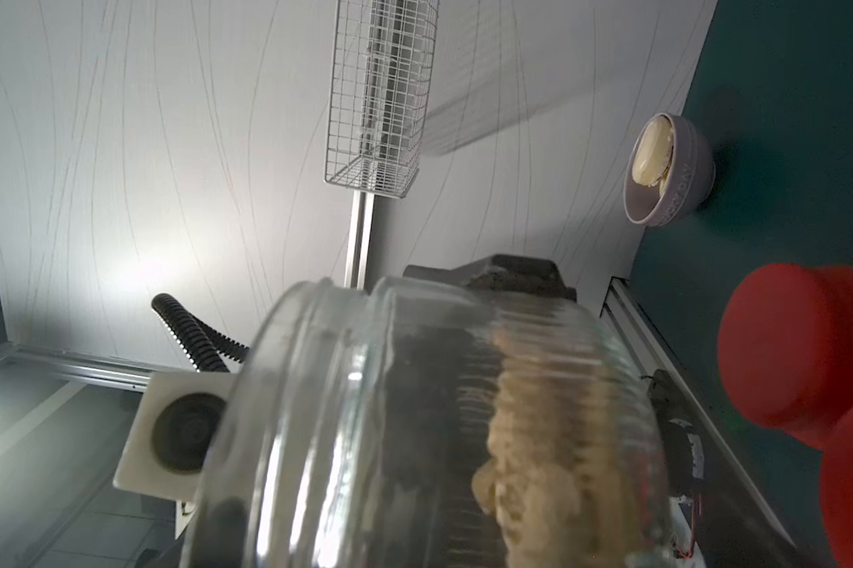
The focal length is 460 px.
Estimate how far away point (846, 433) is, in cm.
14.9
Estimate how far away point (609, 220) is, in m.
0.69
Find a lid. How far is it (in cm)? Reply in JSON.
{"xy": [813, 350], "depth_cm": 16.9}
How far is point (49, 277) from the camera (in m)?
0.75
